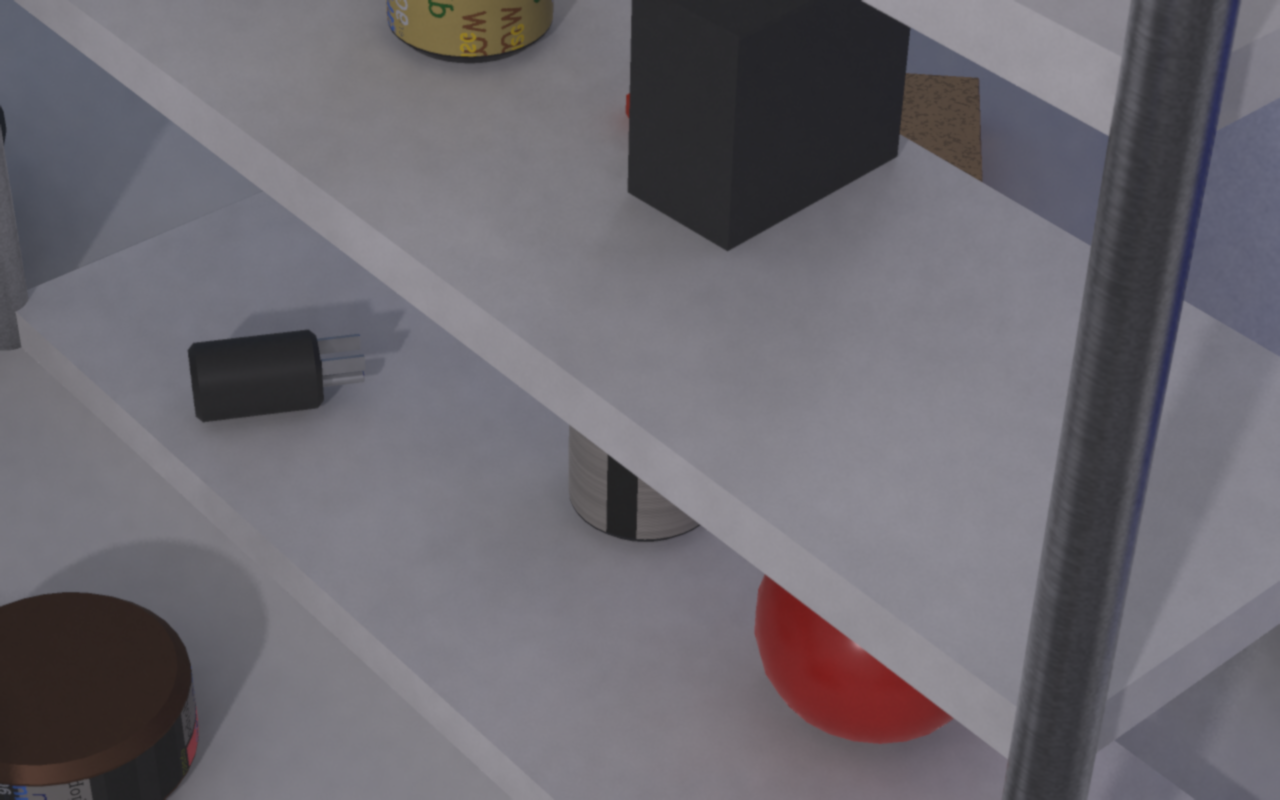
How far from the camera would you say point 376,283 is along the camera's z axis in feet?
3.223

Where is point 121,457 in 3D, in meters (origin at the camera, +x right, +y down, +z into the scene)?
(-0.191, 0.021, 0.923)

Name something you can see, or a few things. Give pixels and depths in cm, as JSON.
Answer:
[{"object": "charger", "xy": [269, 373], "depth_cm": 89.8}]

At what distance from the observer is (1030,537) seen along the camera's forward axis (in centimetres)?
61.5

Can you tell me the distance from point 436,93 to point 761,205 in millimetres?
123

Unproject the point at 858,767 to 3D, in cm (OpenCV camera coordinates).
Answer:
(6.9, 11.5, 78.5)

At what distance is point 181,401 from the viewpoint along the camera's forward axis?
3.024 feet

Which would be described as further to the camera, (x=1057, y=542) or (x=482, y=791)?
(x=482, y=791)

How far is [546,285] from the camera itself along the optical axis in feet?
2.275

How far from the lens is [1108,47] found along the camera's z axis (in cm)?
46.6

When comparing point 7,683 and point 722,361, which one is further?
point 7,683

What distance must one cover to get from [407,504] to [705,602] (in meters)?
0.114

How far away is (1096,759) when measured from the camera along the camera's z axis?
79.0 cm

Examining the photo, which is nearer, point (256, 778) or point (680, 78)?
point (680, 78)

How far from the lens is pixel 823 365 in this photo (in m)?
0.667

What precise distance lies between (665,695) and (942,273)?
185 mm

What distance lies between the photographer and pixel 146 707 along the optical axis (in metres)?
0.774

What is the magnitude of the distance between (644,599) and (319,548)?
114 mm
